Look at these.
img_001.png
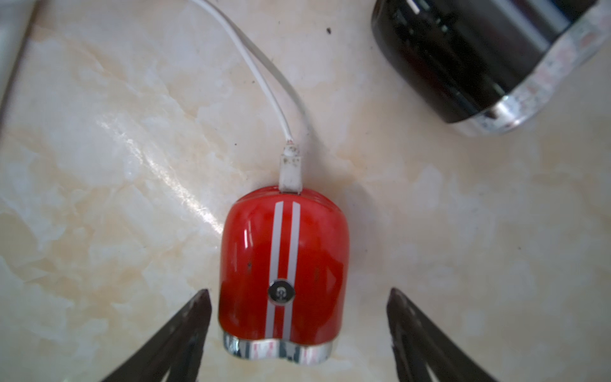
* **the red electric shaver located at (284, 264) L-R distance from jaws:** Left by 0.6 cm
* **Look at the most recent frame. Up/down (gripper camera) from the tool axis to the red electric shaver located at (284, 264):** Up
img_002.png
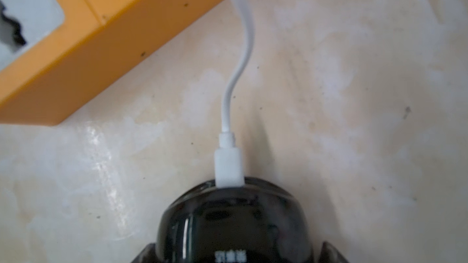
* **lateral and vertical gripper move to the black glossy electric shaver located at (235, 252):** Left by 0.2 cm / up by 2.4 cm
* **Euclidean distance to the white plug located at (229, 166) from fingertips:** 4.2 cm
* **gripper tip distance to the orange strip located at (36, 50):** 10.1 cm
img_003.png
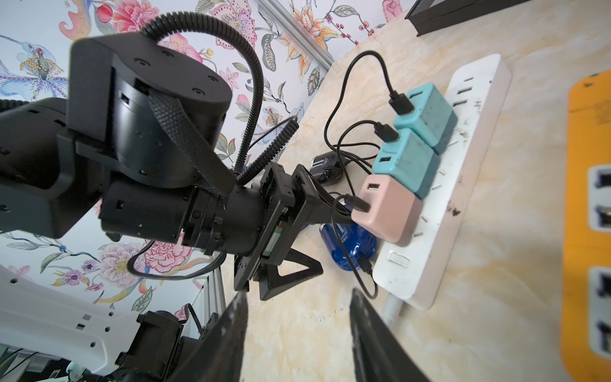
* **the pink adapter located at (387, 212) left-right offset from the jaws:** Right by 6.6 cm
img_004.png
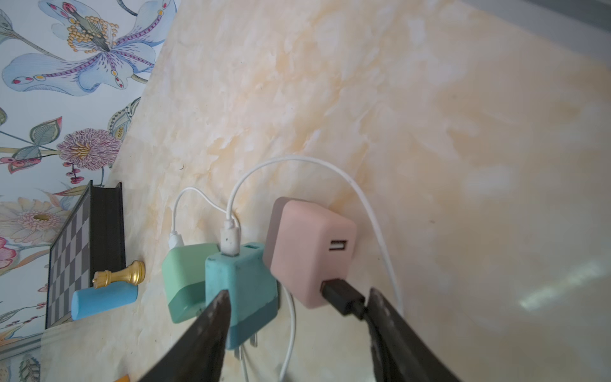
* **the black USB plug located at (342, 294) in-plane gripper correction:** Right by 1.8 cm / up by 1.0 cm
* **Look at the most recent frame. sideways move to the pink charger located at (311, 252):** Right by 0.5 cm
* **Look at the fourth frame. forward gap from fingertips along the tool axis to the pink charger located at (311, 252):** 1.1 cm
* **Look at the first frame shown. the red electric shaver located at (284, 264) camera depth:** 7.8 cm
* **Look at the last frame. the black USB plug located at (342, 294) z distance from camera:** 8.9 cm
